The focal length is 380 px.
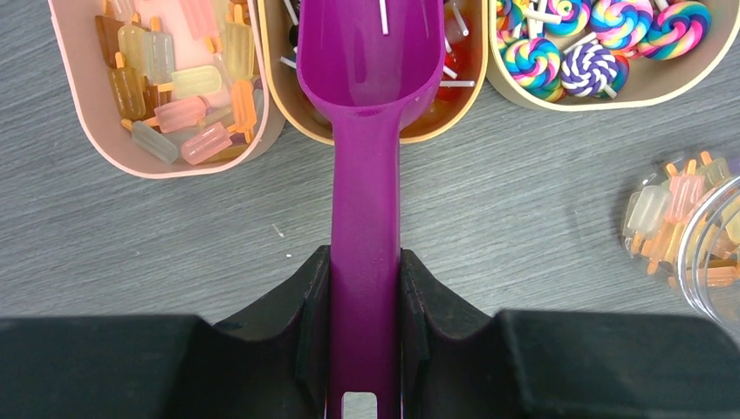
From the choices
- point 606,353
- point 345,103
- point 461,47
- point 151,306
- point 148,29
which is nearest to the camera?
point 606,353

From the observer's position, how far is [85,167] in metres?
0.242

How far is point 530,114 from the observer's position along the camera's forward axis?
0.692ft

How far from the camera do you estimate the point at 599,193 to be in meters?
0.217

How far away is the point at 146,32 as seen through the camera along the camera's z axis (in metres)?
0.205

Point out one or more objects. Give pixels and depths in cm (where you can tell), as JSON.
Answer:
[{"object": "tray", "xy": [462, 106], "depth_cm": 17.2}, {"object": "cup", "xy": [698, 236]}, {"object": "scoop", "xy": [366, 78], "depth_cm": 16.0}]

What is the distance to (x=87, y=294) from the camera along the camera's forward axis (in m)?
0.265

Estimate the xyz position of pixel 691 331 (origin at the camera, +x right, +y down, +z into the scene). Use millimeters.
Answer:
(29, 11, 34)

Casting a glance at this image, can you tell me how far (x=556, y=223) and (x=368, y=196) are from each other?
0.500ft

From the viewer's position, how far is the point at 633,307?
231 mm

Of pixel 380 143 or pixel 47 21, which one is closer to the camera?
pixel 380 143

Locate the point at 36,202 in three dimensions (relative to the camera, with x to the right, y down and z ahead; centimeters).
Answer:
(-22.5, -0.7, 25.2)

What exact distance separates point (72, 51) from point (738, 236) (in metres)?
0.356

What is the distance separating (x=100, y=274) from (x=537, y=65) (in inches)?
12.00

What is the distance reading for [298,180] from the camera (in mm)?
232

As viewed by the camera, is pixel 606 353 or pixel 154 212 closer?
pixel 606 353

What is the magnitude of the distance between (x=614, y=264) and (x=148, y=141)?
28.3 cm

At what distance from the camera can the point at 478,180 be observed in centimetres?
22.2
